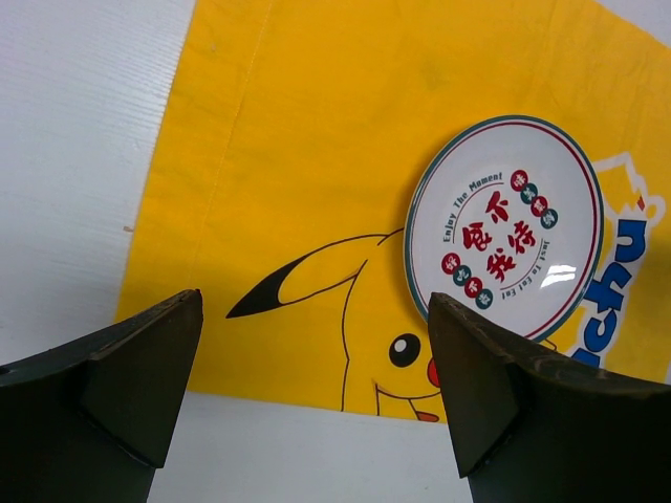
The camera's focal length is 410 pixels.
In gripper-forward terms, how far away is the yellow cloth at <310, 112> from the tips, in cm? Estimated 18.2 cm.
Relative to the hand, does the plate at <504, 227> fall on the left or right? Easy: right.
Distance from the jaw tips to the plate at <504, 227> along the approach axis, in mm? About 163 mm along the axis.
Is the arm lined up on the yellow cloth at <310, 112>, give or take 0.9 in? no
